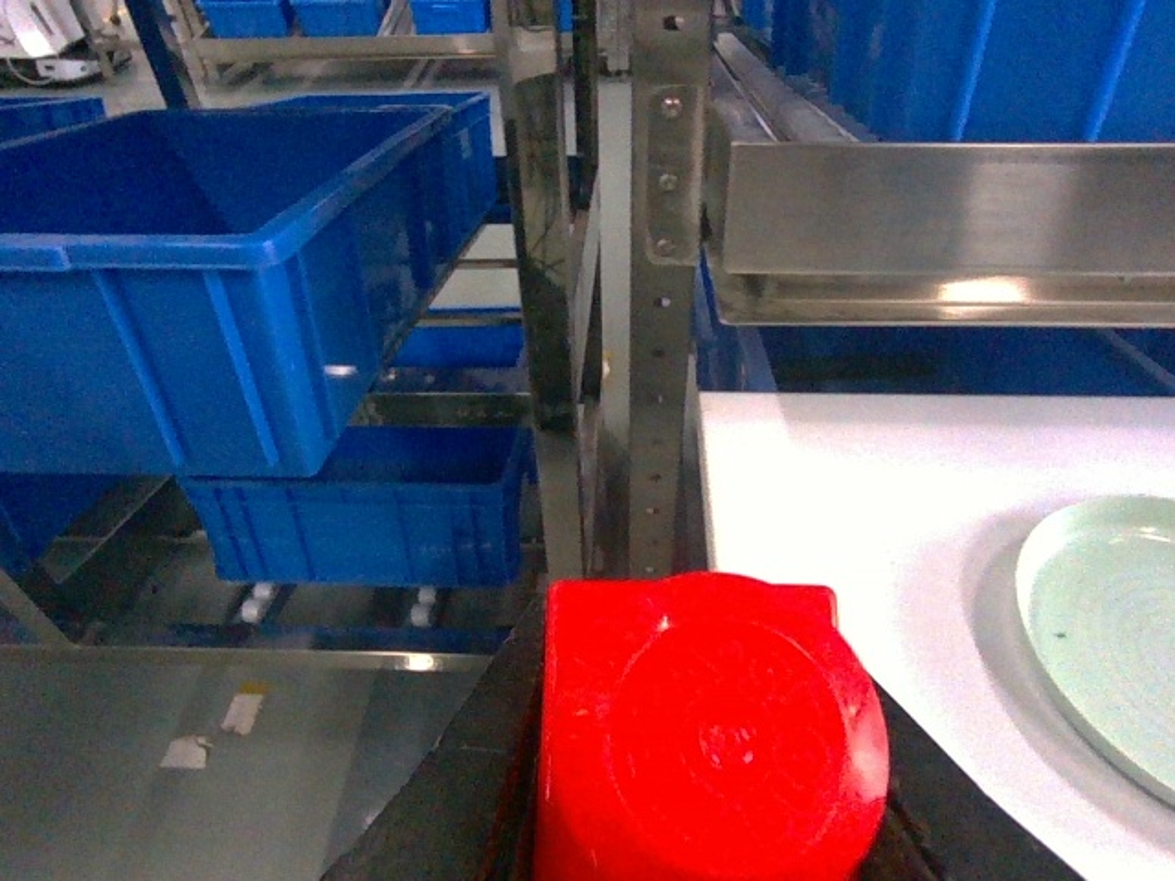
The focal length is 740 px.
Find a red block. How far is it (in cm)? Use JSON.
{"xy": [707, 735], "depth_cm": 6.5}
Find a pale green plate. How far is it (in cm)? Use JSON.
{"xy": [1111, 623], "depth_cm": 35.6}
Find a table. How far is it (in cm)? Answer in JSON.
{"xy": [863, 496], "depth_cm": 43.0}
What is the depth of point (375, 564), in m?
0.957
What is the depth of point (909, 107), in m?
0.368
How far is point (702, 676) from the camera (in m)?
0.068
